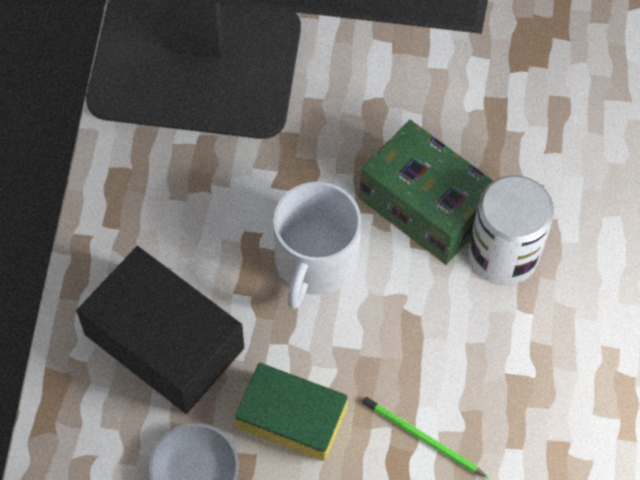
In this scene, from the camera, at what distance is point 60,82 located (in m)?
2.404

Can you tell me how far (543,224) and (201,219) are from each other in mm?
363

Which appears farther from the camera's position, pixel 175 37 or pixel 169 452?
pixel 175 37

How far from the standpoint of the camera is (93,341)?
4.999 feet

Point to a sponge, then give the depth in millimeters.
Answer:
(291, 411), 1460 millimeters

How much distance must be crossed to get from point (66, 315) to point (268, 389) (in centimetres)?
23.0

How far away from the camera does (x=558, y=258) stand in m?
1.572

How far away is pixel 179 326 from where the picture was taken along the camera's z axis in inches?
57.63

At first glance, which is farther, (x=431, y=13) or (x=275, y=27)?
(x=275, y=27)

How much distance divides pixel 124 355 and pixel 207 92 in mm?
328

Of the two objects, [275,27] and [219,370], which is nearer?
[219,370]

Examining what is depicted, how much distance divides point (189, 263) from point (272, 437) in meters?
0.214

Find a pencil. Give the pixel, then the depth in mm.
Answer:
(423, 436), 1478 mm

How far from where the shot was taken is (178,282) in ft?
4.869

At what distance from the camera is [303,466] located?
1.472 meters

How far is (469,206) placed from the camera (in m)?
1.521

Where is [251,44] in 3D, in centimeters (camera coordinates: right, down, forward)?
(-7.6, -21.7, 167.2)

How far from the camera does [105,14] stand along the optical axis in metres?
1.689

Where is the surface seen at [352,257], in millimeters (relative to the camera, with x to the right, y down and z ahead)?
(33, 18, 1514)
